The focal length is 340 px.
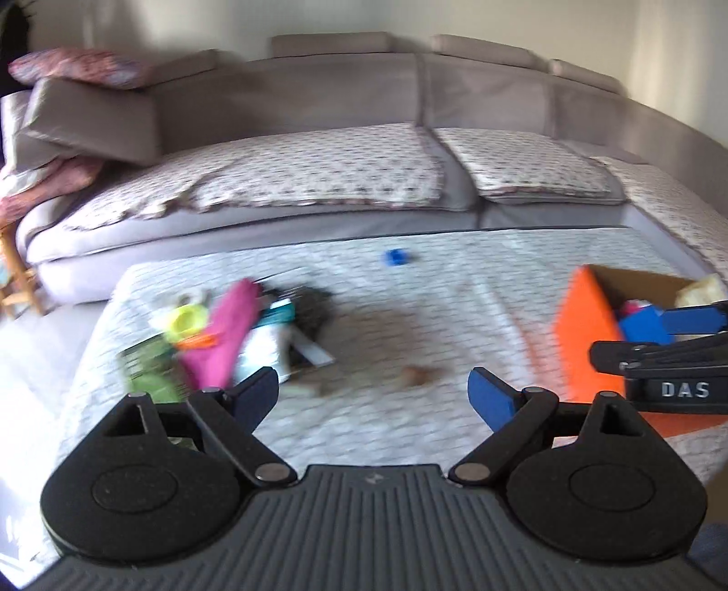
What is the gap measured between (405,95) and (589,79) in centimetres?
105.9

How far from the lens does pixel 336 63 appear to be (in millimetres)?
1103

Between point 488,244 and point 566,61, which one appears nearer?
point 488,244

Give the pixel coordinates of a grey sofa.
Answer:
(319,100)

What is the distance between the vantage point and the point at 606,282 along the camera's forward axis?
0.967ft

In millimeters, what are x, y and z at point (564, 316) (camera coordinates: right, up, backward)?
(193, -24, -310)

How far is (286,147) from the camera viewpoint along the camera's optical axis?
953 mm

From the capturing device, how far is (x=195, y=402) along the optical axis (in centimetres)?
8.6

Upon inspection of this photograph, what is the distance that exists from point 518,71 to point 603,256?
1272 mm

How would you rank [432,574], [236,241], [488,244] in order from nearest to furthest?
[432,574] → [488,244] → [236,241]

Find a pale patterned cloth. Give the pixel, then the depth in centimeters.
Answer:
(410, 296), 37.2 centimeters

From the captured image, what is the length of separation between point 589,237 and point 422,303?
34.1 centimetres

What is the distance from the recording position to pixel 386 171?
0.781 metres

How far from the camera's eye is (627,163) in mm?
1063

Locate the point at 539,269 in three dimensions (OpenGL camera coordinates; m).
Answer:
(0.213, 0.031, -0.406)

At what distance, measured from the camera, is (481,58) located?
1.184m

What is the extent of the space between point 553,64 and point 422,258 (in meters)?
1.592

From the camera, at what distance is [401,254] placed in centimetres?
42.3

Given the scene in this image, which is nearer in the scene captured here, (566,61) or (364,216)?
(364,216)
